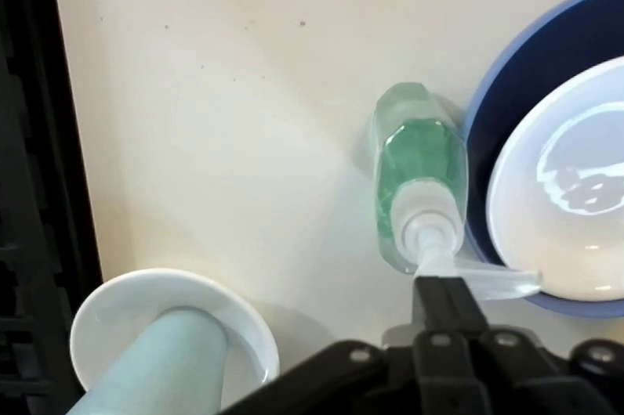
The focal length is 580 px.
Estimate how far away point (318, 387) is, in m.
0.109
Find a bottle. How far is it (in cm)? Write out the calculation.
Location: (422, 176)
Edge pixels: (378, 237), (468, 187)
Apparent size = √((468 - 378)² + (237 - 187)²) = 103 px
True size ≈ 4.4 cm
Depth = focal length · true size / apparent size = 580 · 4.4 / 103 = 24.8 cm
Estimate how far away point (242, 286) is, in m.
0.400
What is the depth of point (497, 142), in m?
0.303
